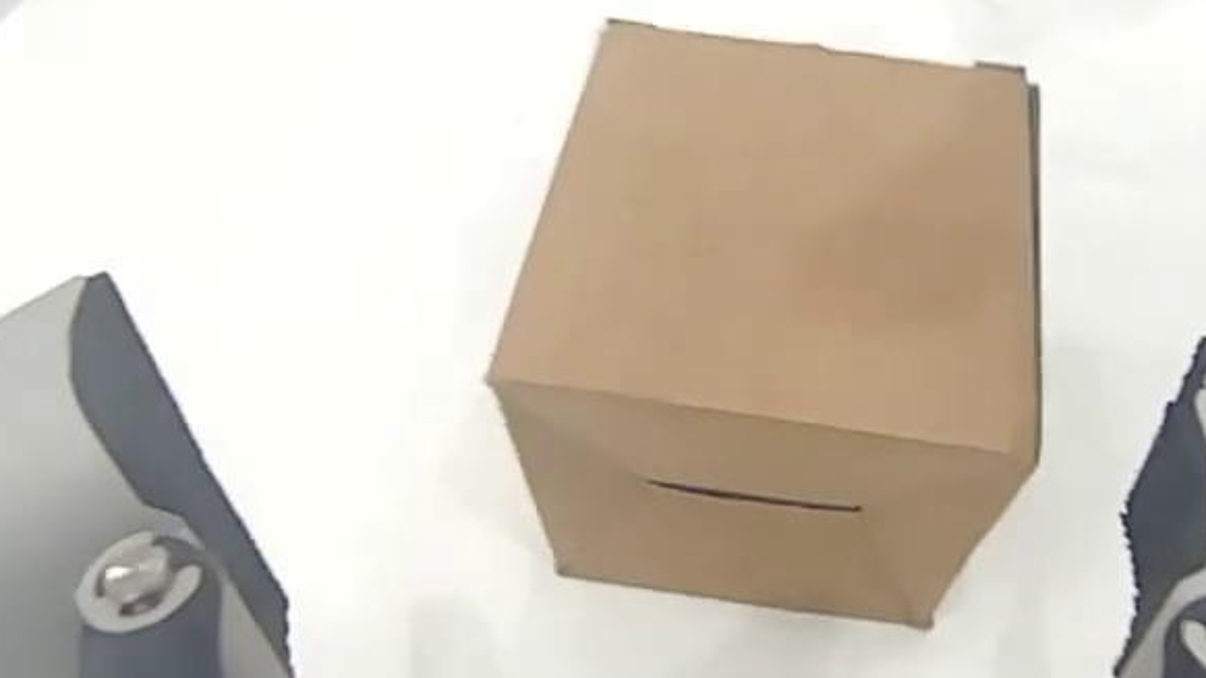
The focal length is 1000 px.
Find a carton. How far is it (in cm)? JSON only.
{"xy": [788, 324], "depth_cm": 15.0}
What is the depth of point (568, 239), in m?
0.16
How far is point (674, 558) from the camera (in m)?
0.19
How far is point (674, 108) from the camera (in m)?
0.17
